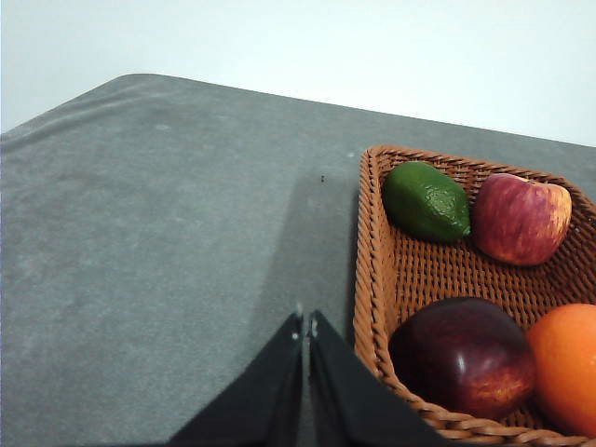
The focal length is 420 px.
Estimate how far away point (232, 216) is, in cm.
38.2
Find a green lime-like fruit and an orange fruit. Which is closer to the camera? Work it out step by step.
Green lime-like fruit: pixel (426, 201), depth ≈ 34.2 cm
Orange fruit: pixel (568, 367), depth ≈ 20.3 cm
Depths: 20.3 < 34.2
Closer to the camera: orange fruit
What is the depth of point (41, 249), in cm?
31.0
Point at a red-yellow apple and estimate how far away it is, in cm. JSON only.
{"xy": [520, 218], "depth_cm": 31.9}
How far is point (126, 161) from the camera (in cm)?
44.3
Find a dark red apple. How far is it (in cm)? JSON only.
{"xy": [462, 354], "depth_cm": 19.4}
